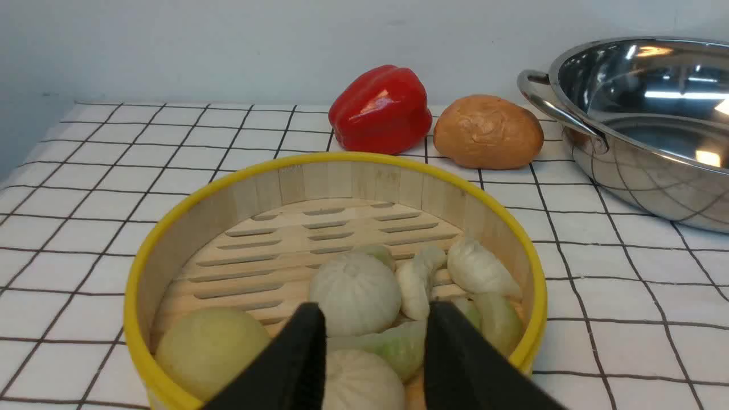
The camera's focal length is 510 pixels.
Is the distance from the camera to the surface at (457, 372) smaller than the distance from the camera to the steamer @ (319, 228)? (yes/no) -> Yes
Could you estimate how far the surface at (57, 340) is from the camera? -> 29.9cm
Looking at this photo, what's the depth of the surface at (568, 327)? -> 31.3cm
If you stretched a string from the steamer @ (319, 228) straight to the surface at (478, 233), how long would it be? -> 10.7cm
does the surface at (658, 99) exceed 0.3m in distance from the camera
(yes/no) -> Yes
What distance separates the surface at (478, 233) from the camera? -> 33.3cm
